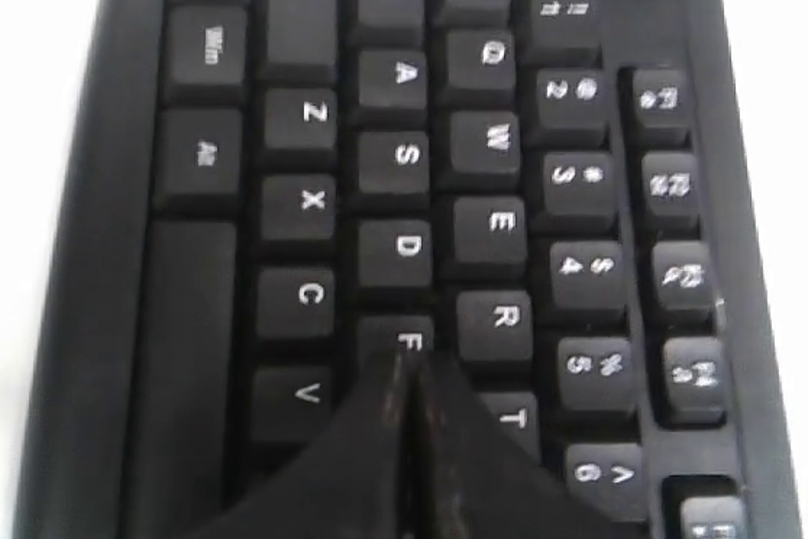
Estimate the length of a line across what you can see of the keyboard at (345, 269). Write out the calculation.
True size ≈ 14.2 cm
Edges: (52, 269), (759, 269)
Apparent size = 759 − 52 = 707 px
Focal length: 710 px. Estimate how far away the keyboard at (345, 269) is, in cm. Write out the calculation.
Distance from the camera = focal length × true size ÷ apparent size = 710 × 14.2 ÷ 707 = 14.3 cm
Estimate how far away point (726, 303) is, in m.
0.143
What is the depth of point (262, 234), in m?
0.139
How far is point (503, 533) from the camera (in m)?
0.064
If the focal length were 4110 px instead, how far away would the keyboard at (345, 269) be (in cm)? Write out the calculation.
Distance from the camera = focal length × true size ÷ apparent size = 4110 × 14.2 ÷ 707 = 82.5 cm
